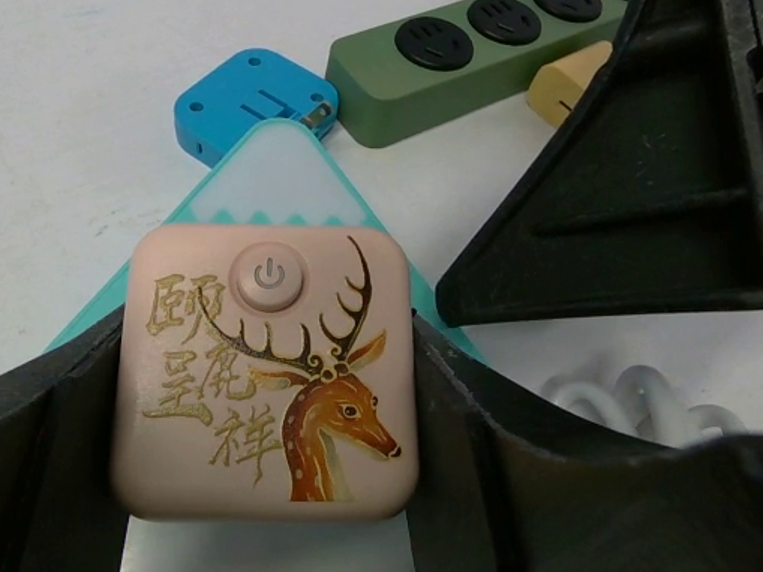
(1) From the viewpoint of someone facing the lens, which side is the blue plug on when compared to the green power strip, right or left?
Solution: right
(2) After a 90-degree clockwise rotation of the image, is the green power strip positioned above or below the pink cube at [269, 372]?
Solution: below
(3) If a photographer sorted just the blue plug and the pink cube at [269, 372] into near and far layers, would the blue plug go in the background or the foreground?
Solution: the background
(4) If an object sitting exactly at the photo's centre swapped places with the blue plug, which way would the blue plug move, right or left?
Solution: right
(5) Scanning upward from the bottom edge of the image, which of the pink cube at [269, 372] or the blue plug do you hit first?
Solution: the pink cube
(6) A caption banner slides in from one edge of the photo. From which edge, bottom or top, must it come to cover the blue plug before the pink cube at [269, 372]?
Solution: top
